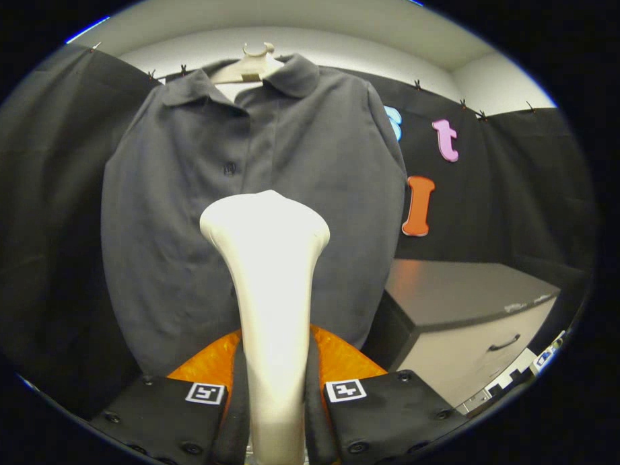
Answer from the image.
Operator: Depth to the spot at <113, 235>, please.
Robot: 21.0cm
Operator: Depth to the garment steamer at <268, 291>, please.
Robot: 11.3cm
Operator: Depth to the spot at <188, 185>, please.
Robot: 24.0cm
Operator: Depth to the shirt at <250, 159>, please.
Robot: 25.5cm
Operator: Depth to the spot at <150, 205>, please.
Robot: 22.6cm
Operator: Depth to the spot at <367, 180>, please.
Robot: 28.1cm
